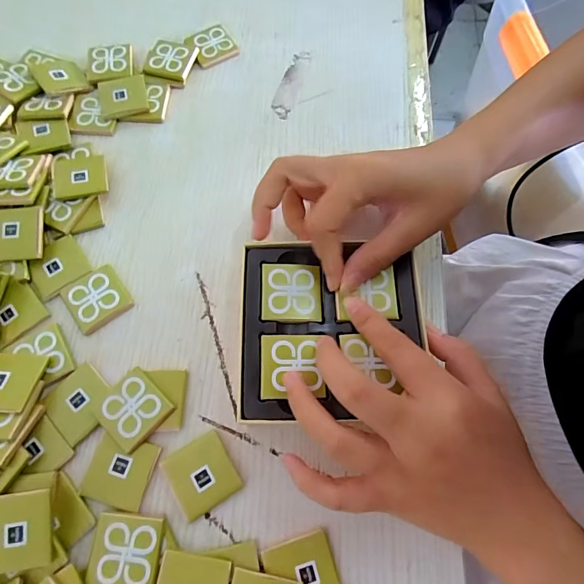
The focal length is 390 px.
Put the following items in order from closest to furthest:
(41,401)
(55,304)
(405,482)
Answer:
(405,482) < (41,401) < (55,304)

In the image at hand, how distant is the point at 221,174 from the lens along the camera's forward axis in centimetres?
29.2

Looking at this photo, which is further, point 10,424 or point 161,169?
point 161,169

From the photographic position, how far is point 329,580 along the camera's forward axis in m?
0.204

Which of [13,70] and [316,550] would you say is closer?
[316,550]

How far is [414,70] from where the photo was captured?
327 mm

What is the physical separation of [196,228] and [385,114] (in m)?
0.179

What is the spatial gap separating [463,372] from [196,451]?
0.520 ft

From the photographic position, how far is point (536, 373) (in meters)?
0.333

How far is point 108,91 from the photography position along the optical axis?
310 mm

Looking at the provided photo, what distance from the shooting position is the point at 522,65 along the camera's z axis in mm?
504

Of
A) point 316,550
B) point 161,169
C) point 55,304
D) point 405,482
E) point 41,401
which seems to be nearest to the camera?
point 405,482

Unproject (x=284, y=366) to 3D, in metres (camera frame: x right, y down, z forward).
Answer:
(-0.004, 0.041, 0.215)

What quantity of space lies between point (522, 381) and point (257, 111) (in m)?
0.321

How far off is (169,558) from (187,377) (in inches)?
3.73

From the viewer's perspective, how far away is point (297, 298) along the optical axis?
0.755 feet

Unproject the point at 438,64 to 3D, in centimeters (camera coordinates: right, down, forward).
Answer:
(48.5, -75.2, 128.1)

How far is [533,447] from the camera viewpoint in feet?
1.054

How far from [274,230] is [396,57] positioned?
0.651 ft

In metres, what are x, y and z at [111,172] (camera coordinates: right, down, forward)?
(-0.134, -0.088, 0.288)

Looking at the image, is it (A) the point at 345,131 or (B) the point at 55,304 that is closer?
(B) the point at 55,304

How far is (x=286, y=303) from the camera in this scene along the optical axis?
228mm

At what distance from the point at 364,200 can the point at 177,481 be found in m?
0.188
